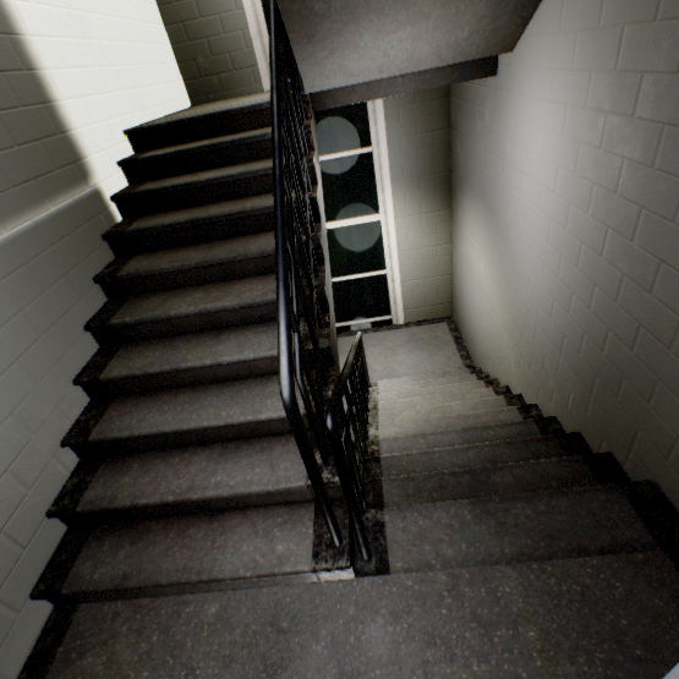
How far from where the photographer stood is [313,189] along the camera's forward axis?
2.71 metres

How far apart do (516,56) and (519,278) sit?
62.5 inches

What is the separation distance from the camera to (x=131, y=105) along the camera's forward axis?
3287 mm

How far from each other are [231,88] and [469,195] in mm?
2977

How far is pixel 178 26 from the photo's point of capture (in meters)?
4.14

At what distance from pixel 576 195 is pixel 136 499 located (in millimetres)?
2873

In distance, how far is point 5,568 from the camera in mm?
1754

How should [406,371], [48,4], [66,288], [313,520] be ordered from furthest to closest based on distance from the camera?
[406,371] → [48,4] → [66,288] → [313,520]

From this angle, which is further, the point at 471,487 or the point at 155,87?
the point at 155,87

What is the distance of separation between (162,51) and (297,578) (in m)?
4.90

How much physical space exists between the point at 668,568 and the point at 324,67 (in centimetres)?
329

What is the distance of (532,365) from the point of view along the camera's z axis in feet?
10.7

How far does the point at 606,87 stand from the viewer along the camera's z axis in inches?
72.0

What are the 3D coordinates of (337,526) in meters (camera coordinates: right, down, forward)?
(-0.01, 0.81, 1.71)

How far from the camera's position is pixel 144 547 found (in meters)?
1.93

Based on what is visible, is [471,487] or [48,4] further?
[48,4]

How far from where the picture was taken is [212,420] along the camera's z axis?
2.06 m

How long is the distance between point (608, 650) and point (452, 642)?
57cm

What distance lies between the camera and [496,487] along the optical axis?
2227 millimetres

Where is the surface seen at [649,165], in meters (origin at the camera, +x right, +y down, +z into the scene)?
(1.31, -0.74, 1.64)

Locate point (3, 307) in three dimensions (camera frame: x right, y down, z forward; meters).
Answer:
(-1.63, -0.16, 1.90)

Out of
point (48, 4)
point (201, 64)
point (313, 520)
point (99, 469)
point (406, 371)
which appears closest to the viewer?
point (313, 520)
